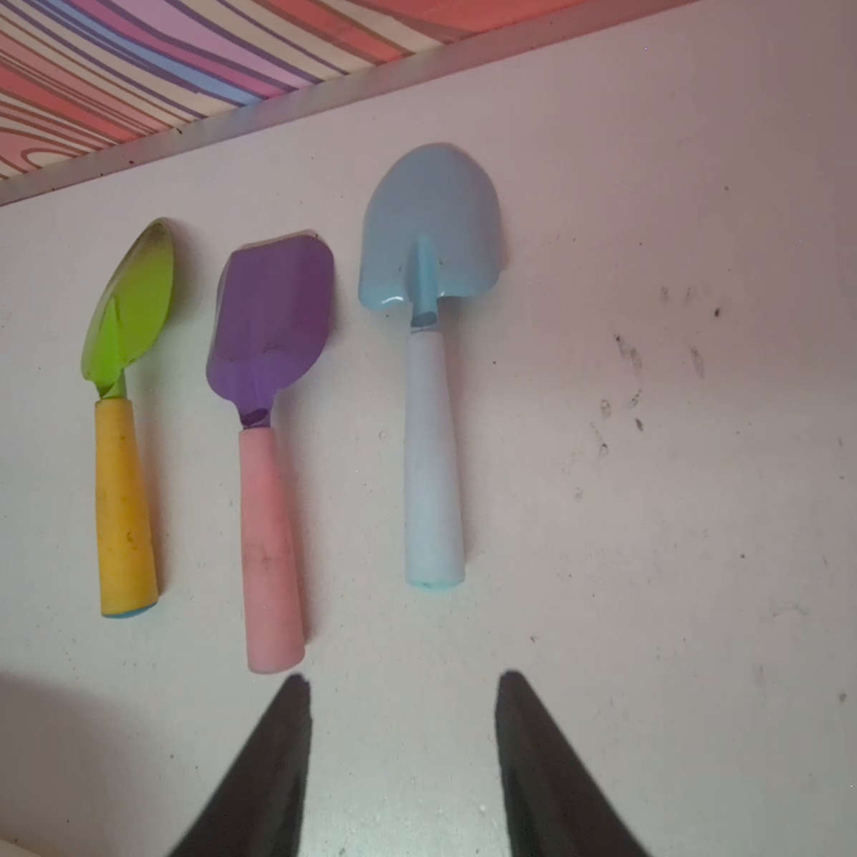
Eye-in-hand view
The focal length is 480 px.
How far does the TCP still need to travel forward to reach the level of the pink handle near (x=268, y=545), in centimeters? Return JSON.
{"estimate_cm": 10.6}
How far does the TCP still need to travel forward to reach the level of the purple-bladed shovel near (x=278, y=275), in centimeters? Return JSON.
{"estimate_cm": 19.0}
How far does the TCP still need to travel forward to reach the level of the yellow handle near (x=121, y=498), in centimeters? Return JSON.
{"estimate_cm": 13.5}
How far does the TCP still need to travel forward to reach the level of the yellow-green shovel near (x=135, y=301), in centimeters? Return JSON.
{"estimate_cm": 19.6}
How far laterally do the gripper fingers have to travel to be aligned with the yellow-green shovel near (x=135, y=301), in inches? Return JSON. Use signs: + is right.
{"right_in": -5.7}
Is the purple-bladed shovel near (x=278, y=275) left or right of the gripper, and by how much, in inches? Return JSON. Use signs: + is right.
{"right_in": -2.5}
